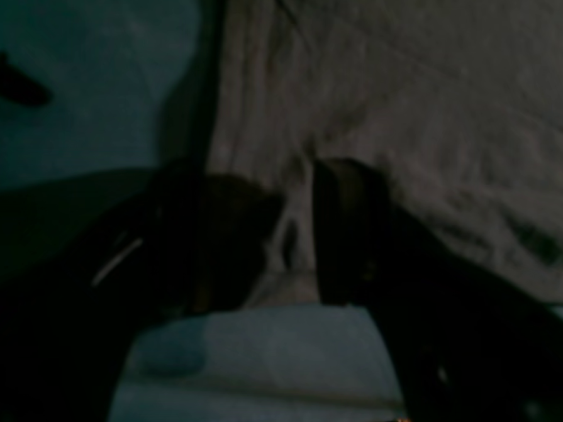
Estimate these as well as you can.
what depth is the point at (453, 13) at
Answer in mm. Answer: About 159 mm
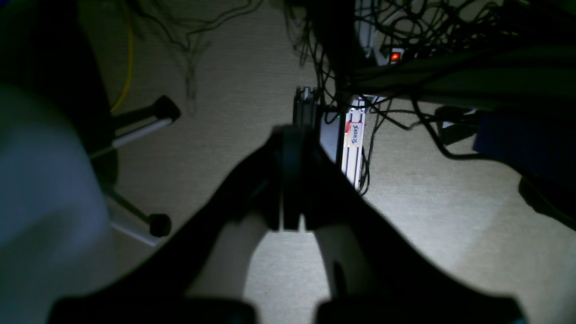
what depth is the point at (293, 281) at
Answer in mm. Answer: About 975 mm
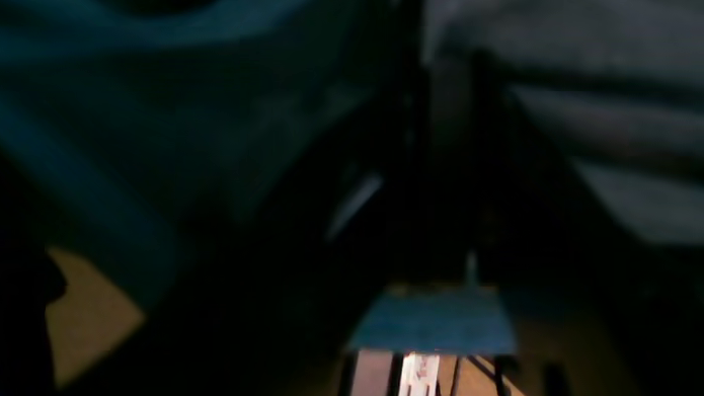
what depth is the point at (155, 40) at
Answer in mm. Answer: About 165 mm
